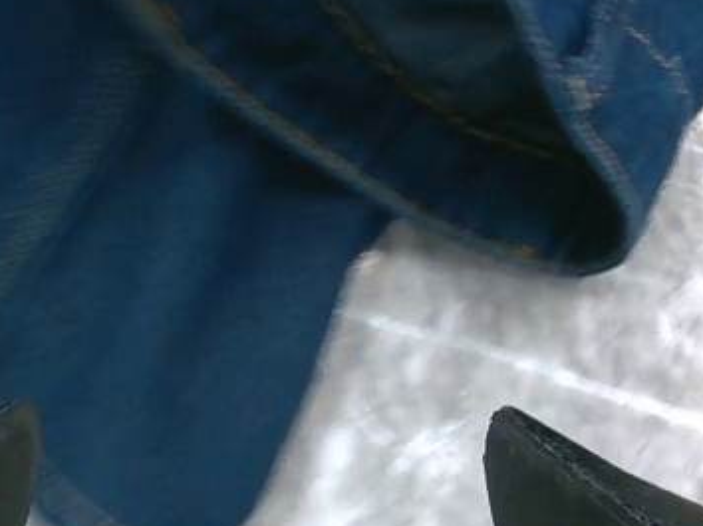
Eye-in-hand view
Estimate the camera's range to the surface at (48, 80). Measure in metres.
0.237
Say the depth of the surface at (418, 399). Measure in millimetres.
268
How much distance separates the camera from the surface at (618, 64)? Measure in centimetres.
21.3
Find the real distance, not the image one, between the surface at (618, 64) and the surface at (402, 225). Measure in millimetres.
92
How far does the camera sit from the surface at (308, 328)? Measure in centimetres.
22.8
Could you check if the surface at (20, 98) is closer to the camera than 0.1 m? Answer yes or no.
no
